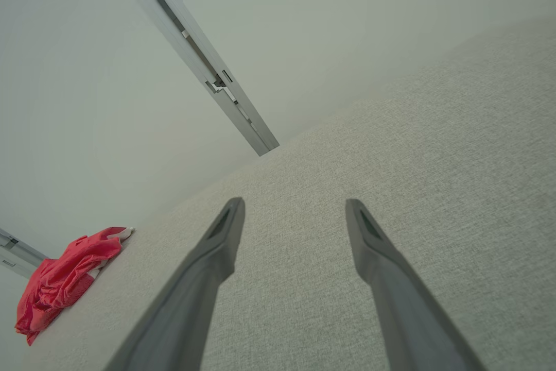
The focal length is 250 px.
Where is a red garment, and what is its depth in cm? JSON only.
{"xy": [60, 281], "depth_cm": 45.8}
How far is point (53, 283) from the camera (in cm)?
45.3
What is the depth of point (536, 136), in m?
0.197
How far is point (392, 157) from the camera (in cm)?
26.5
